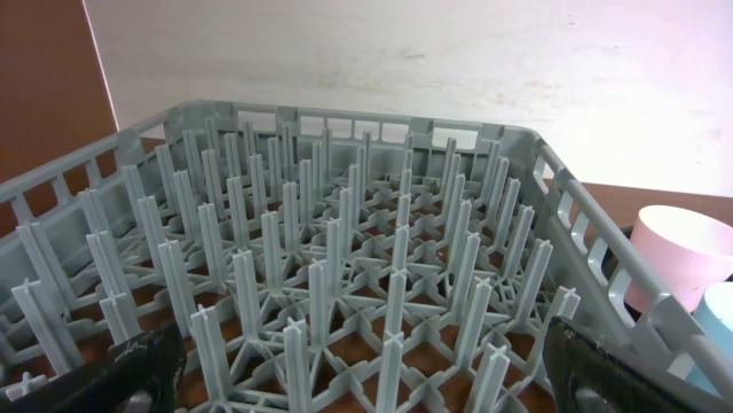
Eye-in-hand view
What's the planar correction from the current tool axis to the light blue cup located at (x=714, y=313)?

Shift 21.6 cm right and 8.8 cm down.

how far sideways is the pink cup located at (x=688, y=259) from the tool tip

It's 25.5 cm right.

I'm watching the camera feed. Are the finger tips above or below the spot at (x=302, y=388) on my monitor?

The finger tips appear above the spot at (x=302, y=388) in the photo.

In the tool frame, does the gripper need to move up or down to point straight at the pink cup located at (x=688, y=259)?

Go down.

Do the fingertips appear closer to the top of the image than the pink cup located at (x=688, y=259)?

No.

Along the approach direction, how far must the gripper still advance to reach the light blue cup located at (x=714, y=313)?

That'd be 10.7 cm.

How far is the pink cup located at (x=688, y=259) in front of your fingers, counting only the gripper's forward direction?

Around 17.4 cm forward.

